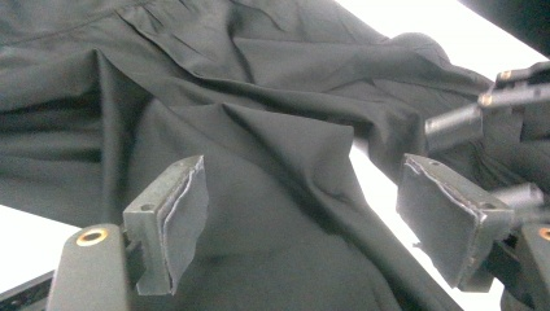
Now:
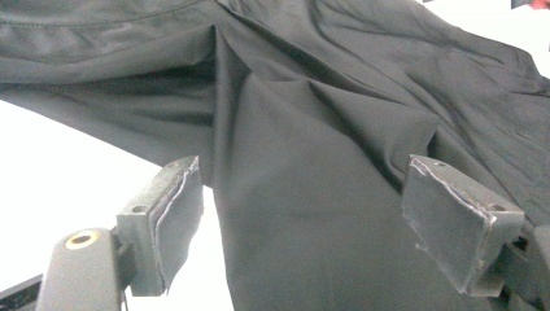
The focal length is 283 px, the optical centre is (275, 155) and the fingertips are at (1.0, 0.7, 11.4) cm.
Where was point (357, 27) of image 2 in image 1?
[281, 39]
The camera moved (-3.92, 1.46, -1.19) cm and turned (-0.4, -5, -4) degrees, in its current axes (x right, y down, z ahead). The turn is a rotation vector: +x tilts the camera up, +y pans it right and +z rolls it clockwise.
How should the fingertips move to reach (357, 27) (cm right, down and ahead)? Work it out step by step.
Match in image 1: (281, 39)
Lens distortion: small
Corrected for the turn = (281, 39) rotated by (0.4, 5, 4) degrees = (314, 37)
Parallax in x = 314 - 357 = -43 px
Pixels from centre = 314 - 275 = 39 px
Depth = (focal length * move right - pixels from centre * move ahead) / parallax = (283 * (-3.92) - 39 * (-1.19)) / (-43) = (-1109.36 - (-46.41)) / (-43) = -1062.95 / (-43) = 24.7 cm
Right of the camera = (x - centre x) * depth / focal length = (357 - 275) * 24.7 / 283 = 7.2 cm
Down from the camera = (y - centre y) * depth / focal length = (27 - 155) * 24.7 / 283 = -11.2 cm
Offset = (right, down, depth) - fingertips = (7.2, -11.2, 24.7) - (1.0, 0.7, 11.4) = (6.2, -11.9, 13.3) cm
Between the fingers? no
